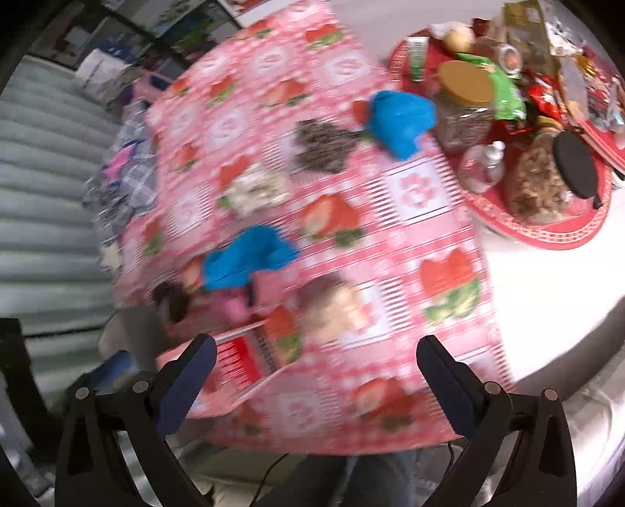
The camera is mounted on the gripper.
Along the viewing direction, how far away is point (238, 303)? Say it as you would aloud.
twelve inches
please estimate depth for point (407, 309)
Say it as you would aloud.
eleven inches
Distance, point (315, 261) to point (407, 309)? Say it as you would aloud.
five inches
